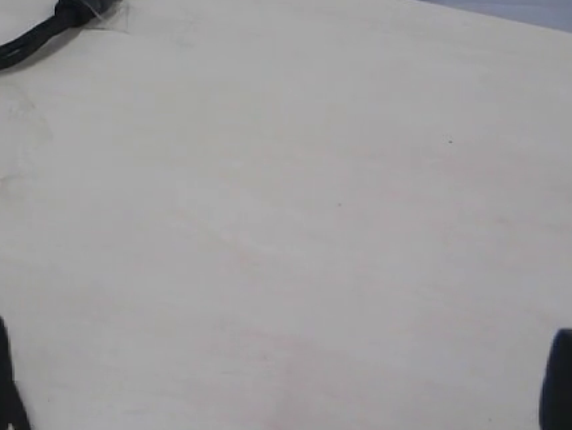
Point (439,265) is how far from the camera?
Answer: 355 mm
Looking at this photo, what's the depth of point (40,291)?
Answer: 321 mm
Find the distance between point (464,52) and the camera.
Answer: 475 mm
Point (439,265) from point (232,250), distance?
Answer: 110 mm
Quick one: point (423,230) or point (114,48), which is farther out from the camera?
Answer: point (114,48)
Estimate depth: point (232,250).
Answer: 348 mm
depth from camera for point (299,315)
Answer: 327 mm
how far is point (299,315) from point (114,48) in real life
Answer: 236 mm
